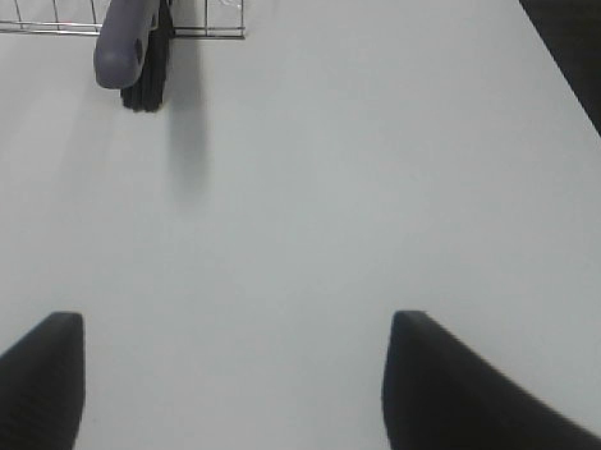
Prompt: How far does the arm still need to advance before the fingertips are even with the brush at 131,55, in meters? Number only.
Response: 0.291

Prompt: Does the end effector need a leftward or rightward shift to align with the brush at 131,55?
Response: left

